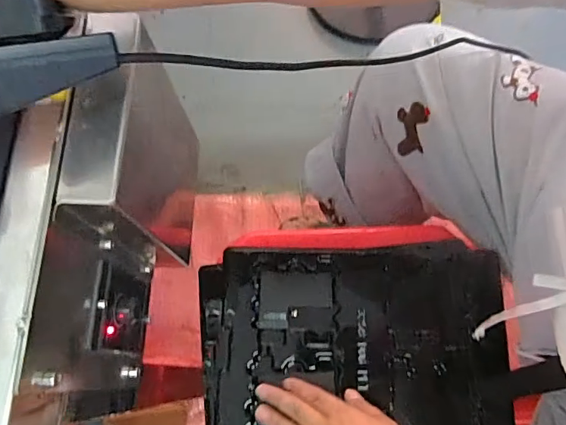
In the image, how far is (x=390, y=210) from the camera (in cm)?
63.3

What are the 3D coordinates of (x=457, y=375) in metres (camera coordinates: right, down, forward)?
(0.174, 0.162, 0.457)

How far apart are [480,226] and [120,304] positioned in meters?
0.37

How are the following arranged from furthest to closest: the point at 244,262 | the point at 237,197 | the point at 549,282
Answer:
the point at 237,197 → the point at 244,262 → the point at 549,282

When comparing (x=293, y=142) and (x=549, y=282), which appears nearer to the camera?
(x=549, y=282)

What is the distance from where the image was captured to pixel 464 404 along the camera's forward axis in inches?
17.65

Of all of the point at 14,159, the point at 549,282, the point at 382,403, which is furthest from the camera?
the point at 382,403

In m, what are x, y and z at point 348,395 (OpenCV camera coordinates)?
(0.063, 0.174, 0.438)

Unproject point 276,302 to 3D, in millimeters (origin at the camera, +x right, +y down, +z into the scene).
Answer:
(-7, 96, 496)

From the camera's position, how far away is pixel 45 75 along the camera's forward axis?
23.2 centimetres

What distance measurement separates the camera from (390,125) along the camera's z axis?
22.65 inches

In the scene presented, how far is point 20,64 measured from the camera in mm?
225

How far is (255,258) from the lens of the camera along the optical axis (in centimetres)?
51.3

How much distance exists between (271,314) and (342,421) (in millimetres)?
140

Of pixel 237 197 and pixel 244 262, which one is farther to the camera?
pixel 237 197

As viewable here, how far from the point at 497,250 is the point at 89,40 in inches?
16.84

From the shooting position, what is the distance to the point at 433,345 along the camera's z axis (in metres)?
0.47

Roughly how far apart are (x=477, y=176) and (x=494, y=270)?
0.10 meters

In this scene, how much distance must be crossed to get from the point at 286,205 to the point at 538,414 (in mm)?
718

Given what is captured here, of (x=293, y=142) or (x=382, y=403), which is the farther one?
(x=293, y=142)

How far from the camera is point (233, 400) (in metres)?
0.47

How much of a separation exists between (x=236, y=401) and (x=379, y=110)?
37.2 centimetres

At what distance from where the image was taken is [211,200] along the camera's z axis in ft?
3.46
